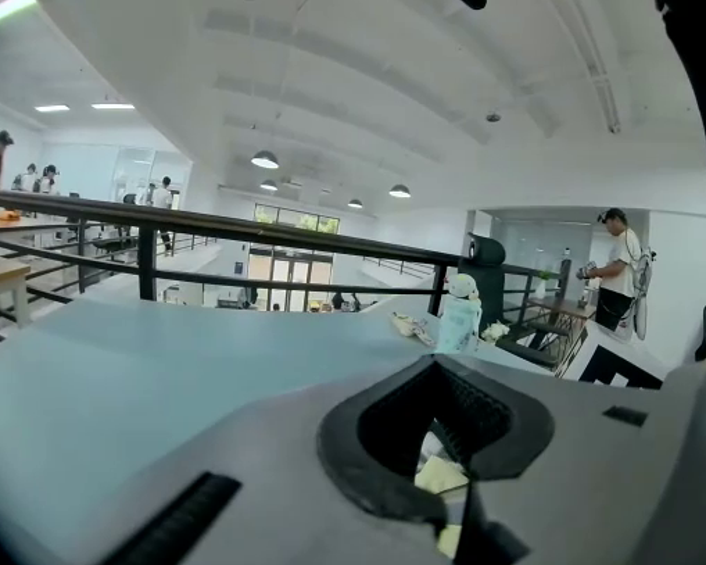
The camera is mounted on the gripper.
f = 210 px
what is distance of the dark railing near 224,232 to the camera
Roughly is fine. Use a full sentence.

The dark railing near 224,232 is at a depth of 2 feet.

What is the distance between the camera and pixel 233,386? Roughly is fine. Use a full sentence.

Along the camera's viewing axis, pixel 233,386 is 1 foot out.

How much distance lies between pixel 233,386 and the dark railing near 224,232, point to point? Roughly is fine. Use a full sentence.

The 3D distance between pixel 233,386 and the dark railing near 224,232 comes to 2 feet.

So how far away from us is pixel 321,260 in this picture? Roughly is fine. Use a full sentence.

In this image, the depth of pixel 321,260 is roughly 22 feet.

